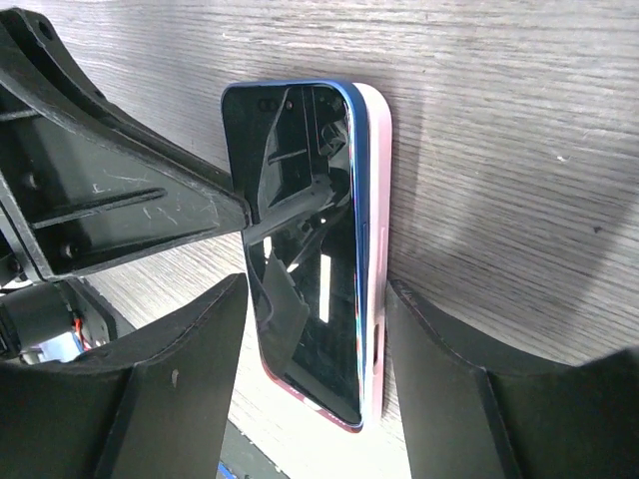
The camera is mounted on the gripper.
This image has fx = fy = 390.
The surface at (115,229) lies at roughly 6.2 in from the camera.
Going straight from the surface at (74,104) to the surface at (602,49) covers 6.5 in.
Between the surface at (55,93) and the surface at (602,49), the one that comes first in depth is the surface at (602,49).
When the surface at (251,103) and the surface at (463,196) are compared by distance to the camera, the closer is the surface at (463,196).
